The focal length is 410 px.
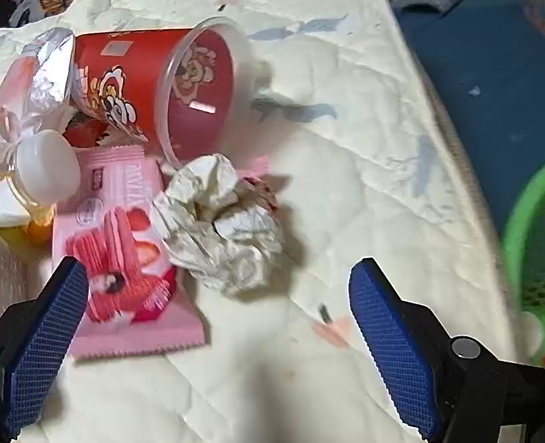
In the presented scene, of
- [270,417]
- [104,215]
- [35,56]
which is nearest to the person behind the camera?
[270,417]

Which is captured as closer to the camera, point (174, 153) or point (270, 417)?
point (270, 417)

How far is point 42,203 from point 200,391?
0.126 m

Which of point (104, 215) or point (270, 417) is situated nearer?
point (270, 417)

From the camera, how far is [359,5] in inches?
13.36

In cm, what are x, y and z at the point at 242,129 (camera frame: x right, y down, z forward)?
(-2.0, -6.1, 26.7)

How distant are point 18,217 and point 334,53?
25.7 centimetres

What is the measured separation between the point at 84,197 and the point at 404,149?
188 mm

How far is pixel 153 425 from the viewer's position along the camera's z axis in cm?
16.4

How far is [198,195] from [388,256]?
9.6 cm

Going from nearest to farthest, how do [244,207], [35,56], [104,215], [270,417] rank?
[270,417]
[244,207]
[104,215]
[35,56]

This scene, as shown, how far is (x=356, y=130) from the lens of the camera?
0.821ft

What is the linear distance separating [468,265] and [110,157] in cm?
20.9

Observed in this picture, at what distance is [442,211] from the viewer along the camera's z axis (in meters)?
0.205

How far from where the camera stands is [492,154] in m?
0.605

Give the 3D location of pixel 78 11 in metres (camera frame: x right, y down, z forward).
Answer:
(-0.258, -0.276, 0.453)

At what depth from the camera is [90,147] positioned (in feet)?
0.852

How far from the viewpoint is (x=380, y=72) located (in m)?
0.283

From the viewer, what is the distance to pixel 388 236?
8.02 inches

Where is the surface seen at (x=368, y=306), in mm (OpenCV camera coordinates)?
(26, 23, 108)

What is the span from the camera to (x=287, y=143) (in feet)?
0.833

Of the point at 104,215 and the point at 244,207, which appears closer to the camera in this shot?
the point at 244,207

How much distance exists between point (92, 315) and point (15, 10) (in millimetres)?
1760
